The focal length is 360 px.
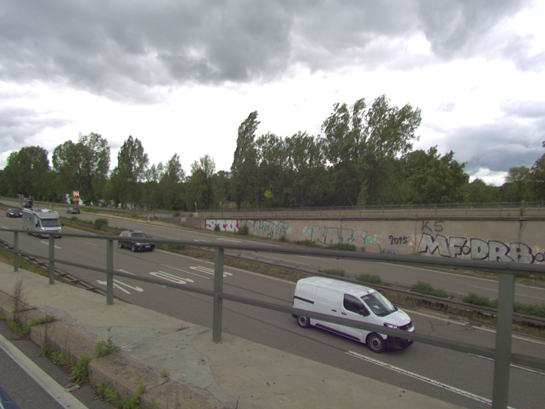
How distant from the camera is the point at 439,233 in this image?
104 ft

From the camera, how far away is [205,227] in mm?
55105

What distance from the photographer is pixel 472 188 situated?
4511 cm

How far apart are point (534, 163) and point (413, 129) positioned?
19.4 meters

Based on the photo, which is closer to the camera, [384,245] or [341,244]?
[384,245]

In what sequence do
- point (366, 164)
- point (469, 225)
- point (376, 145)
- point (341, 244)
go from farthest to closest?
point (376, 145), point (366, 164), point (341, 244), point (469, 225)

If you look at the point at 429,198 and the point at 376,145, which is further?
the point at 376,145

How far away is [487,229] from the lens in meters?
29.4

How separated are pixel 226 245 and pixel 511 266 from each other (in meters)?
26.1

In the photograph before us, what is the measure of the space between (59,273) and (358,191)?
4335 cm

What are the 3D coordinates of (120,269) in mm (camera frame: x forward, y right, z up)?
(24861, -10445, -4332)

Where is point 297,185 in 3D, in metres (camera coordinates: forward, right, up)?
(53.69, 3.72, 2.78)

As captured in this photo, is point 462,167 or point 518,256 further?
point 462,167

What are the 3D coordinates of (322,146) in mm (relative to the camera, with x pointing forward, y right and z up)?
(53895, 7400, 8376)

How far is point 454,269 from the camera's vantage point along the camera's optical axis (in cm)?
2935

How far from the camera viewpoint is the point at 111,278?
72.9ft

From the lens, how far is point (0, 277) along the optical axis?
7.55 meters

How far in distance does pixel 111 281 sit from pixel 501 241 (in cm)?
2873

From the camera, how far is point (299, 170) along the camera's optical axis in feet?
177

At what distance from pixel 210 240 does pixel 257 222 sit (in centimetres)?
675

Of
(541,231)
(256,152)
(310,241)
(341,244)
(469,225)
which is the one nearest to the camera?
(541,231)

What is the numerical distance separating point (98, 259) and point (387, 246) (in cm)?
2572

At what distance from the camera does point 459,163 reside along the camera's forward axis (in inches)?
1615
